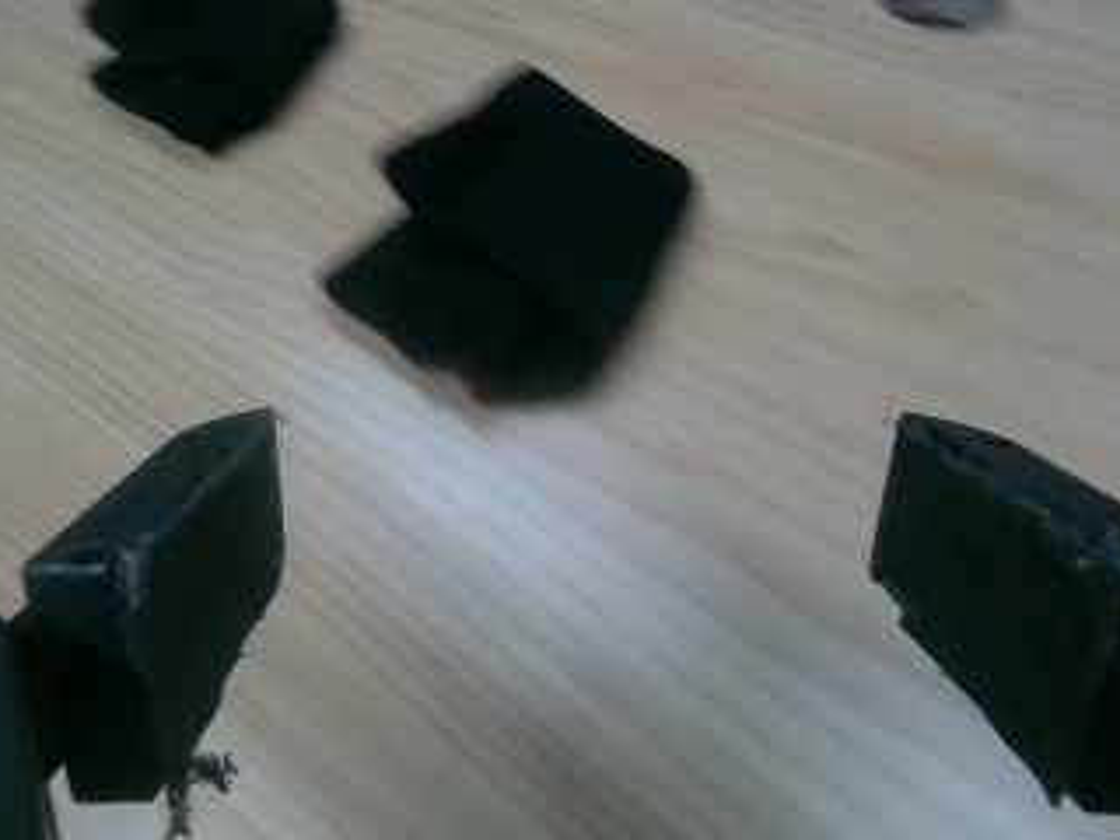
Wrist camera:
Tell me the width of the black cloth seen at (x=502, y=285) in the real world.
approximately 0.081m
